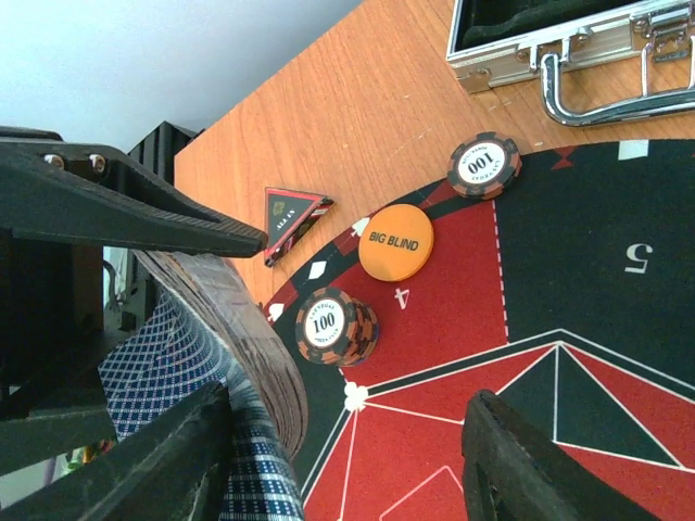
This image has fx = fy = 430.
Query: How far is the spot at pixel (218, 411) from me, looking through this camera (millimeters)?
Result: 80 mm
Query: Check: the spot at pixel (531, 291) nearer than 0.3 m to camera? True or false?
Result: true
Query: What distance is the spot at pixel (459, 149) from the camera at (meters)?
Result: 0.246 m
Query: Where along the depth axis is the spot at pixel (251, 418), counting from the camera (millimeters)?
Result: 87 mm
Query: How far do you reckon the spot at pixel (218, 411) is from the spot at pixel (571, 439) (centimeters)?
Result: 15.9 cm
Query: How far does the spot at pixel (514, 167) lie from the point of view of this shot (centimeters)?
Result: 22.3 cm
